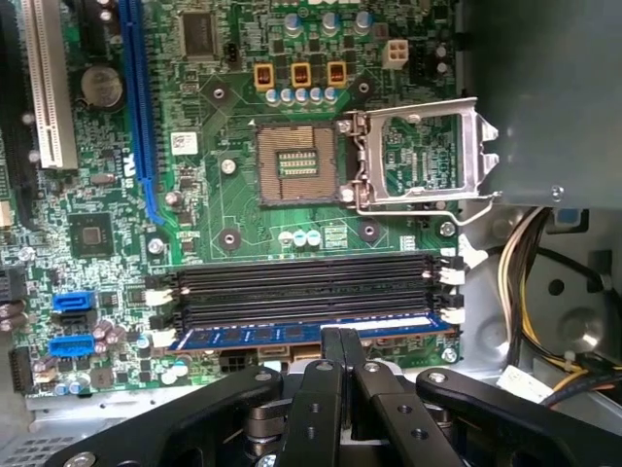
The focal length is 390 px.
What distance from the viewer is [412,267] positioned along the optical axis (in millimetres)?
206

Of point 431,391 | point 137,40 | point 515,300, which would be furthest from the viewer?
point 515,300

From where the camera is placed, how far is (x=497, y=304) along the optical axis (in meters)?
0.228

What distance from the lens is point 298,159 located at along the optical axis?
7.94 inches

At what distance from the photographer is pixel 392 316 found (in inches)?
7.98

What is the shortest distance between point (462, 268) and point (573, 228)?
0.086m

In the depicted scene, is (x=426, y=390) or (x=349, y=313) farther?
(x=349, y=313)

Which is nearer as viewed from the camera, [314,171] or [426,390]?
[426,390]

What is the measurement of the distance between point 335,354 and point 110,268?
135 mm

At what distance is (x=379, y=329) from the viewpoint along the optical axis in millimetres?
186

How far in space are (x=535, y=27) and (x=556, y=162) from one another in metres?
0.056

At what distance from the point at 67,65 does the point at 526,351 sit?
29.3cm

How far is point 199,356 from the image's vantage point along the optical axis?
21.2 cm

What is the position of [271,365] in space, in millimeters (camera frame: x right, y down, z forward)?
(-21, 66, 200)

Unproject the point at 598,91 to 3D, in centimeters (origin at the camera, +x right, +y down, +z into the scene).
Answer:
(9.2, -4.7, 12.2)

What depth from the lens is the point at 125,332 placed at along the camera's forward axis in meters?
0.207

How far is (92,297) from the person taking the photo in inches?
7.97

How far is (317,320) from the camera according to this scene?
0.667 feet

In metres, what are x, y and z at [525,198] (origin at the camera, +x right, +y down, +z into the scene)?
(0.092, -0.017, 0.164)

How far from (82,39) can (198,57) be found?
0.056 meters

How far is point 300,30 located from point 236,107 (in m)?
0.051

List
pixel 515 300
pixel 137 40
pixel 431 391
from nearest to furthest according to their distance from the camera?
pixel 431 391 → pixel 137 40 → pixel 515 300
